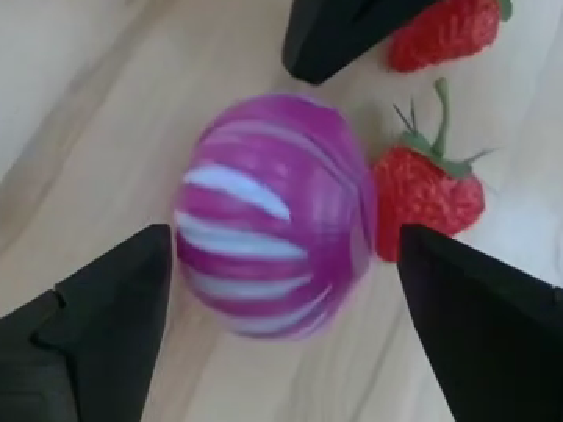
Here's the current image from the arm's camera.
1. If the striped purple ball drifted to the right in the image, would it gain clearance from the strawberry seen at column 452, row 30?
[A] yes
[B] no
B
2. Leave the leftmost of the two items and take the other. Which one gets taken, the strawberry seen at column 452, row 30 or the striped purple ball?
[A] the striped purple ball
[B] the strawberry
B
